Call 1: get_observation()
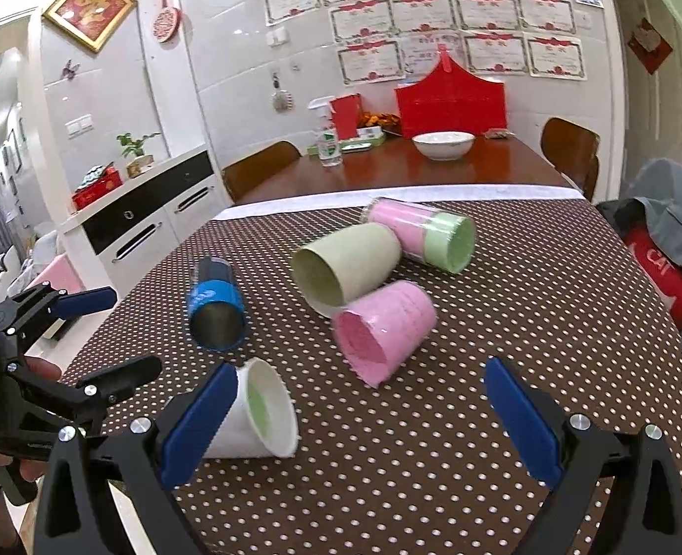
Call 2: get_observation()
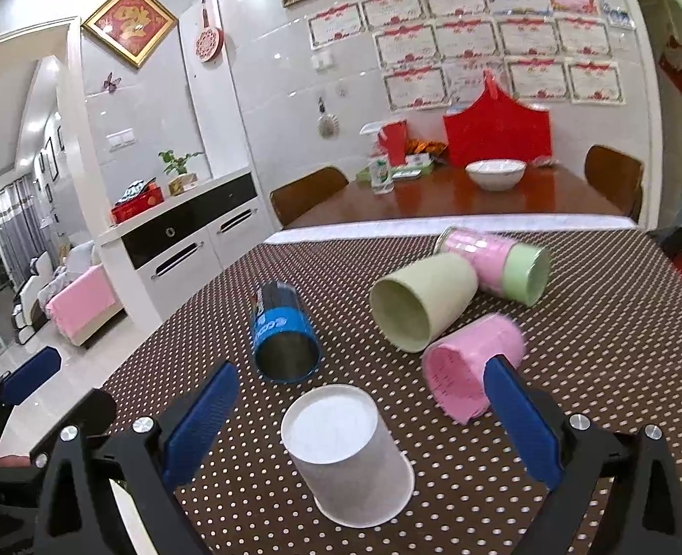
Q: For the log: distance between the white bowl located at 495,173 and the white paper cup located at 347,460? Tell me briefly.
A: ~73.6 centimeters
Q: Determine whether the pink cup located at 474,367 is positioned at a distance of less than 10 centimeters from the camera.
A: No.
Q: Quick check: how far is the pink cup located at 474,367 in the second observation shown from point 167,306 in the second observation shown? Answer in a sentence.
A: The distance is about 129.8 centimeters.
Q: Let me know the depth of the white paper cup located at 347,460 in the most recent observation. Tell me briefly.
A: Estimated at 12.5 centimeters.
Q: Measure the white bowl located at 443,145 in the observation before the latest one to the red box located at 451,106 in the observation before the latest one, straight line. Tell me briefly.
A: approx 40.1 centimeters
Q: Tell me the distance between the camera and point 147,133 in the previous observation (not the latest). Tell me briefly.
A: Somewhere near 141.7 centimeters.
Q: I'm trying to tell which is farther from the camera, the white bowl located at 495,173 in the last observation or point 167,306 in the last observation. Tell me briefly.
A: Point 167,306 in the last observation, I'd say.
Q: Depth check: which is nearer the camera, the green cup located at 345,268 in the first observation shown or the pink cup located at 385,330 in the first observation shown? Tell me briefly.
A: The pink cup, by the look of it.
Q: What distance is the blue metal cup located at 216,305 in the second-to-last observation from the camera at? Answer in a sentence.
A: The camera is 30.2 centimeters from the blue metal cup located at 216,305 in the second-to-last observation.
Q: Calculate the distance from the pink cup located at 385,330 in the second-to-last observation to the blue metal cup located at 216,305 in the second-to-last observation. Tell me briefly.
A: Around 18.3 centimeters.
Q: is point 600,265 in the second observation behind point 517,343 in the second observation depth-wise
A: Yes.
